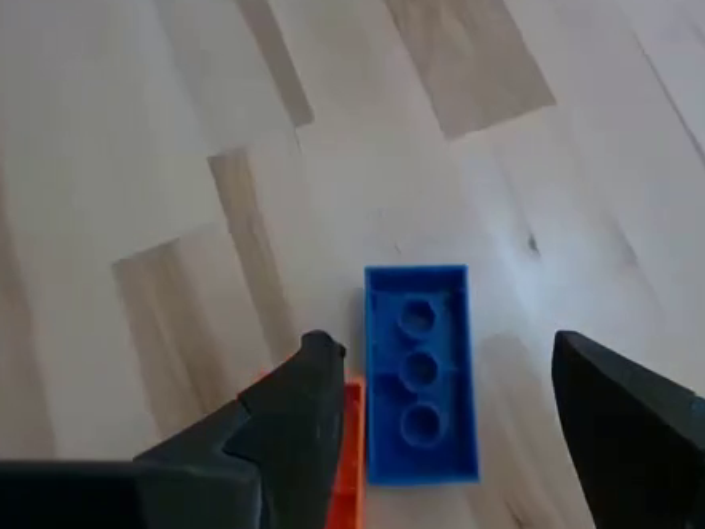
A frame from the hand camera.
Please identify which of the surface at (x=146, y=11) and the orange brick at (x=352, y=459) is nearest the camera.
[a] the surface at (x=146, y=11) [b] the orange brick at (x=352, y=459)

b

what is distance of the surface at (x=539, y=283) to the camera
[a] 3.9 inches [b] 2.2 inches [c] 7.1 inches [d] 12.7 inches

c

How much distance separates the camera from the surface at (x=398, y=206)?
[a] 15.7 inches [b] 7.5 inches [c] 10.9 inches [d] 22.7 inches

b

Tell me: the surface at (x=232, y=175) or the blue brick at (x=419, y=374), which is nearer the camera?
[a] the surface at (x=232, y=175) [b] the blue brick at (x=419, y=374)

b

Are the camera and the surface at (x=573, y=23) separated by more than 4 inches?
[a] No [b] Yes

b

Looking at this photo, what's the depth of the surface at (x=683, y=205)?
[a] 4.0 inches [b] 12.8 inches [c] 2.2 inches [d] 7.2 inches

d

